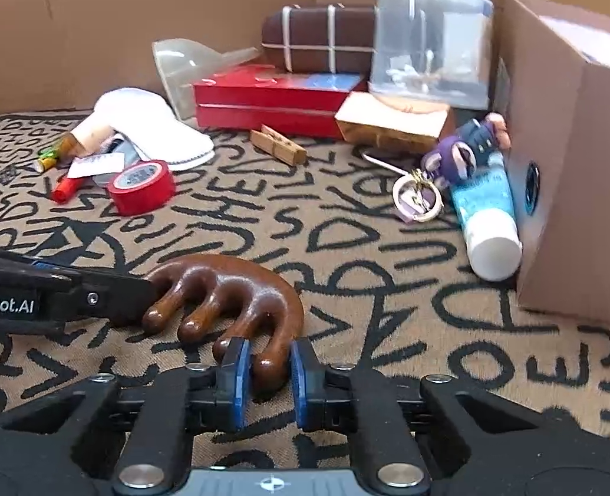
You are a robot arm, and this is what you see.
The spot at pixel (365, 188) appears at a camera distance of 296 millimetres.
The Euclidean distance from the spot at pixel (365, 188) to the spot at pixel (239, 243) measures 98 millimetres.
From where the picture was taken, the spot at pixel (14, 236) is about 279 millimetres away.
Looking at the spot at pixel (563, 345) and the spot at pixel (239, 243), the one further back is the spot at pixel (239, 243).
The spot at pixel (309, 53) lies at roughly 367 millimetres from the camera.
Given the spot at pixel (438, 302) and the spot at pixel (171, 402), the farther one from the lens is the spot at pixel (438, 302).
The straight-line distance between the spot at pixel (14, 236) and the spot at pixel (563, 345) is 357 millimetres.
